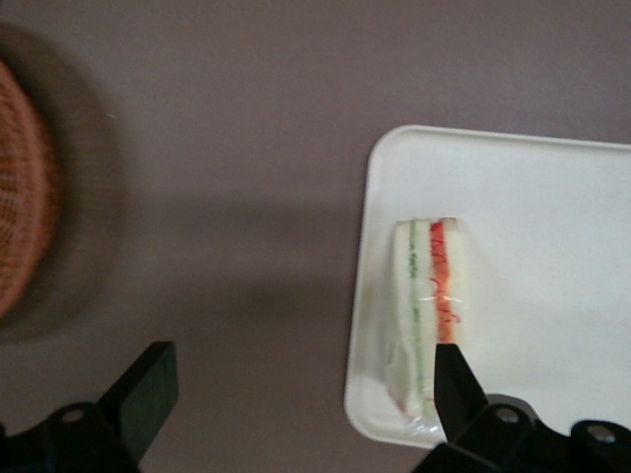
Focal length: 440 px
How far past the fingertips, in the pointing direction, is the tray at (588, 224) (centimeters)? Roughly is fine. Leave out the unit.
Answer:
18
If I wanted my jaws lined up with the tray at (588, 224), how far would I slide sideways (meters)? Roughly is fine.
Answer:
right: 0.20
